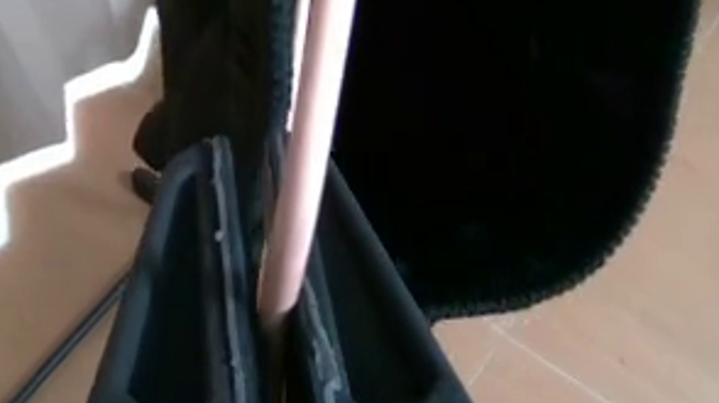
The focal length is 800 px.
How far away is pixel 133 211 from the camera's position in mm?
1298

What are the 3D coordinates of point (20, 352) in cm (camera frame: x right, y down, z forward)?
(-52.6, 23.7, 117.4)

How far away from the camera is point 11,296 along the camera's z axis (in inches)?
47.88

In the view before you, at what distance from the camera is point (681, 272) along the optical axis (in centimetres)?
131.3

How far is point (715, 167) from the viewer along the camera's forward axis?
140.1 centimetres

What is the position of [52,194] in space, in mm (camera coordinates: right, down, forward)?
(-526, -14, 1307)

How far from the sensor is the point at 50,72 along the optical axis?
4.103 ft

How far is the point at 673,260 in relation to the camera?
1321mm

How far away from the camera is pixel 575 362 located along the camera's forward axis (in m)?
1.236

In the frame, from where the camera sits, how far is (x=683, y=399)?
1.224m

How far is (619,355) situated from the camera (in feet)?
4.093

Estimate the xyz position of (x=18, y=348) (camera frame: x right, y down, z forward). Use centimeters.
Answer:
(-53.2, 23.0, 117.8)
